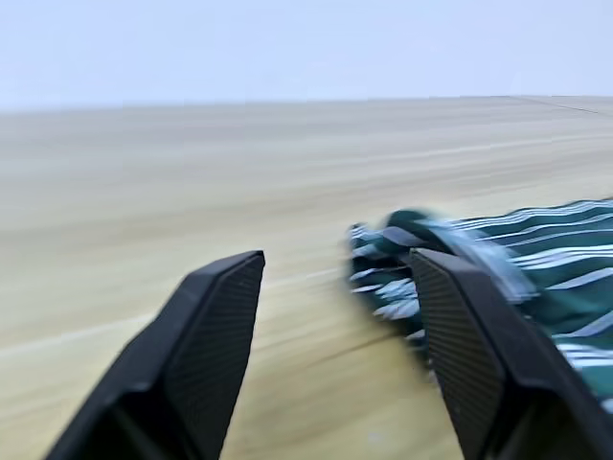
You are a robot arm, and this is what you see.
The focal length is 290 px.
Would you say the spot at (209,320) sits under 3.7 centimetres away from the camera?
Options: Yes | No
No
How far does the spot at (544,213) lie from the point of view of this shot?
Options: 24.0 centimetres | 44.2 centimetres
24.0 centimetres
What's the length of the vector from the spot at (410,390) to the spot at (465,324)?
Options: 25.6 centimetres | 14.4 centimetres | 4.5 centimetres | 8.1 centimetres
8.1 centimetres
